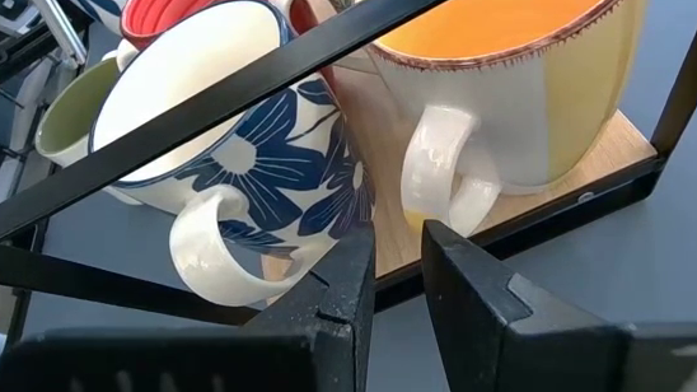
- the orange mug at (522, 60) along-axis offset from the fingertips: 36 mm.
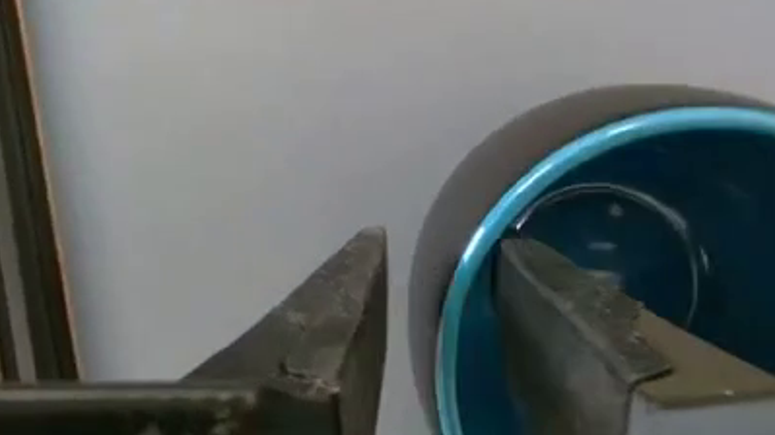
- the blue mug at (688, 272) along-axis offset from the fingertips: 50 mm.
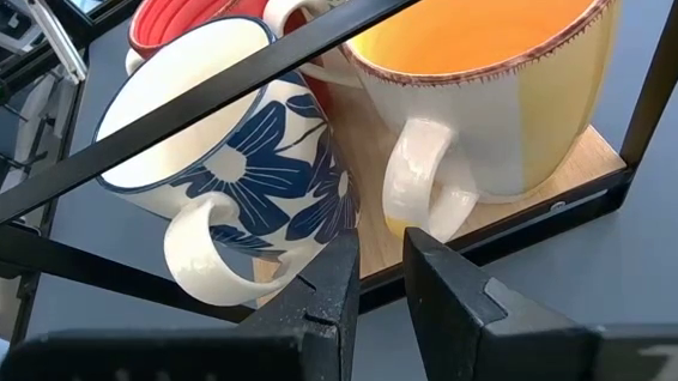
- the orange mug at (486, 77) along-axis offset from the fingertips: 36 mm.
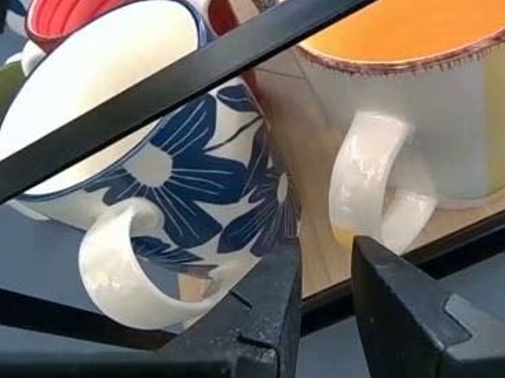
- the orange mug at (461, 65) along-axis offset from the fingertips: 36 mm.
